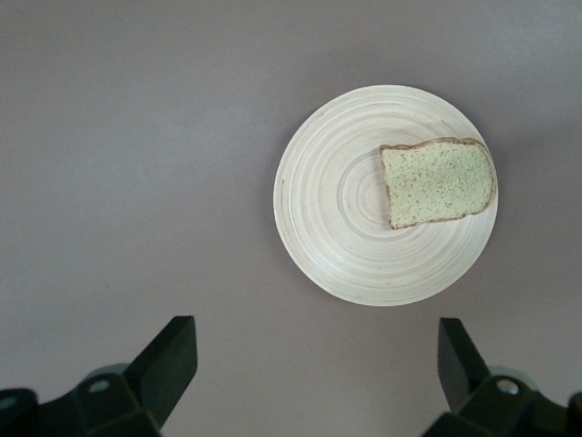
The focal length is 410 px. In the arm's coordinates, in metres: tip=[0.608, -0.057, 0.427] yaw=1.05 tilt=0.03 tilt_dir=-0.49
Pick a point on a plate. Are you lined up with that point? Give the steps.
Plate: at (330, 202)
Going straight down, the gripper lands at: (336, 195)
Gap right in the picture ≈ -0.008 m
Gap up in the picture ≈ -0.009 m
Picture right, in the arm's axes = (cos(yaw), sin(yaw)) = (cos(1.05), sin(1.05)) = (0.498, 0.867)
Picture up, in the arm's axes = (-sin(yaw), cos(yaw)) = (-0.867, 0.498)
Move = gap right × picture right + gap up × picture up = -0.008 × (0.498, 0.867) + (-0.009) × (-0.867, 0.498) = (0.004, -0.011) m
Goal = tip + move = (0.608, -0.057) + (0.004, -0.011) = (0.612, -0.068) m
Distance to move = √(0.004² + (-0.011)²) = 0.012 m
Lined up (within 0.02 m)? 0.012 < 0.02, so yes
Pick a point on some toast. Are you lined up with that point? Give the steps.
Toast: at (438, 182)
Going straight down, the gripper lands at: (336, 195)
Gap right in the picture ≈ 0.138 m
Gap up in the picture ≈ 0.019 m
Picture right, in the arm's axes = (cos(yaw), sin(yaw)) = (cos(1.05), sin(1.05)) = (0.498, 0.867)
Picture up, in the arm's axes = (-sin(yaw), cos(yaw)) = (-0.867, 0.498)
Move = gap right × picture right + gap up × picture up = 0.138 × (0.498, 0.867) + 0.019 × (-0.867, 0.498) = (0.052, 0.129) m
Goal = tip + move = (0.608, -0.057) + (0.052, 0.129) = (0.660, 0.072) m
Distance to move = √(0.052² + 0.129²) = 0.139 m
Lined up (within 0.02 m)? 0.139 ≥ 0.02, so no
